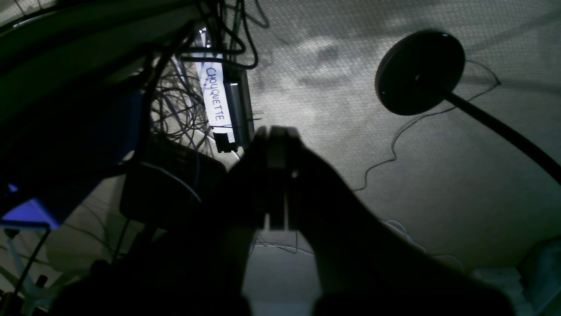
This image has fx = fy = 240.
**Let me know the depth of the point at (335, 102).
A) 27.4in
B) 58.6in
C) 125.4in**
A

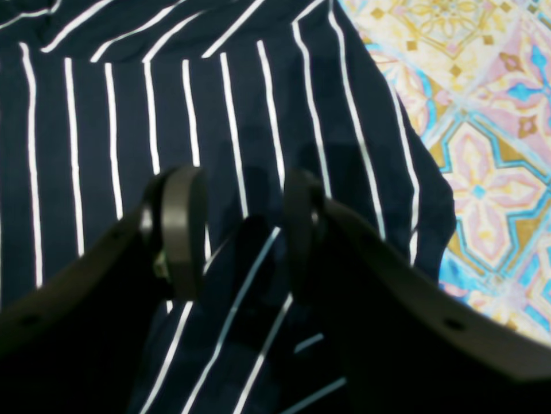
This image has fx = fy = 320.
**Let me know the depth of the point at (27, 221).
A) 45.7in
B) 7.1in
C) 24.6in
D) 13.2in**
B

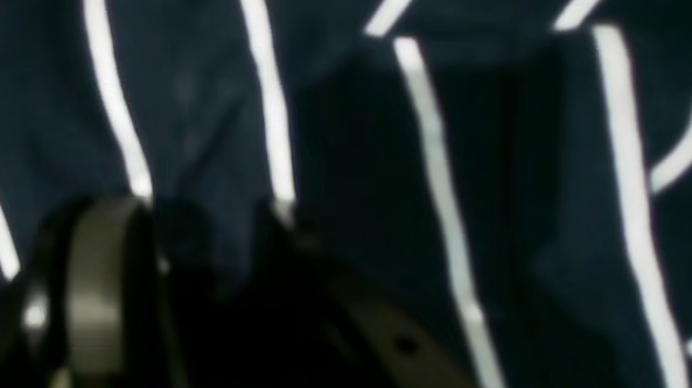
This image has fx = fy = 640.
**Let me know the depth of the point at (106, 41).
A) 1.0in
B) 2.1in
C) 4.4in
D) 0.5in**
C

